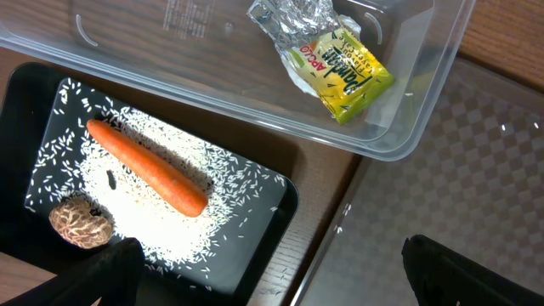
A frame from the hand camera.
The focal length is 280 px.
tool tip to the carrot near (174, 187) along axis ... 15.0cm
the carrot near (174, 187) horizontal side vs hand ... Left
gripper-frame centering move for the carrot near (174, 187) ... 9.4cm to the left and 7.2cm down
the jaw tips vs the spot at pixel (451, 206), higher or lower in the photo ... Lower
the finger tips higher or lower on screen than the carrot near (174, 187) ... Lower
